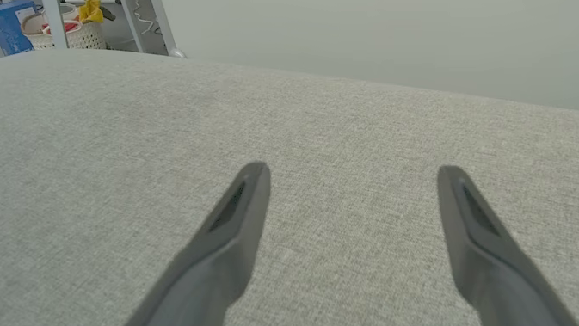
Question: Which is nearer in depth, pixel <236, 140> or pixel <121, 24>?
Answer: pixel <236, 140>

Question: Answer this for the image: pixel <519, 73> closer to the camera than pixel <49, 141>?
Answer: no

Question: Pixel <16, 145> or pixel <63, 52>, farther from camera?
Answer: pixel <63, 52>

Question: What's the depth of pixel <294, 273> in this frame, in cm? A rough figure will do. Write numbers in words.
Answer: eighteen centimetres

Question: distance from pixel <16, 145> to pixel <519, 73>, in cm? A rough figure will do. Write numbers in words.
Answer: forty-nine centimetres

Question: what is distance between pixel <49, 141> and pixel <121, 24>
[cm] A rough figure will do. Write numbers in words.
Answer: one hundred forty-five centimetres

